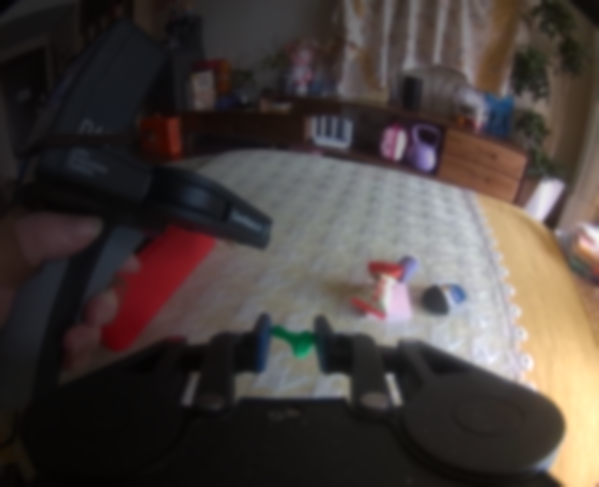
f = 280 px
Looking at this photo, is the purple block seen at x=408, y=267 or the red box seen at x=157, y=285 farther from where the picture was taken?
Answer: The purple block, it's more distant.
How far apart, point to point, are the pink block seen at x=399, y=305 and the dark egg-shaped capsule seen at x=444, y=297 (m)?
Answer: The distance is about 0.049 metres.
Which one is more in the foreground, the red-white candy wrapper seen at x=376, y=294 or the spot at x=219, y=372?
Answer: The spot at x=219, y=372 is nearer the lens.
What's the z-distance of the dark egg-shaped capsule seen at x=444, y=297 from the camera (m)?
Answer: The depth is 0.239 metres.
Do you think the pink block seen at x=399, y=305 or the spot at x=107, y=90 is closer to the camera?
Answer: the spot at x=107, y=90
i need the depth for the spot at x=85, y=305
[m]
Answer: It's 0.111 metres away.
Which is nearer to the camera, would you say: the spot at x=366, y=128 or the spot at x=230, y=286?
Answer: The spot at x=230, y=286 is the nearer one.
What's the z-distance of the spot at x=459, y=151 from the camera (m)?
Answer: 1.235 metres.
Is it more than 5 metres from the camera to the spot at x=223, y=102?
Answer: No.
